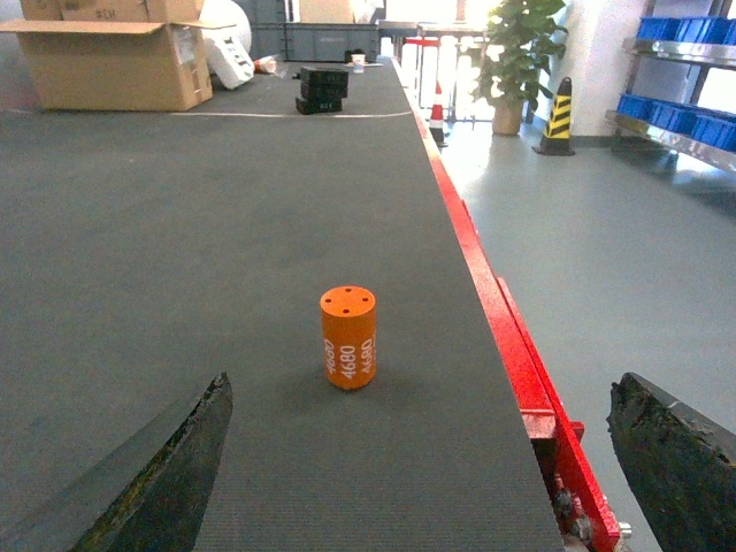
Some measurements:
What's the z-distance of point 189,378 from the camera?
0.402 m
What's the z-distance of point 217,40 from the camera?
1.805 m
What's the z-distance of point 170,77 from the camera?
1.406 m
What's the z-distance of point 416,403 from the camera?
0.379 m
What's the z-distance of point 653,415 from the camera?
0.093 m
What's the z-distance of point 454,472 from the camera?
0.323 m
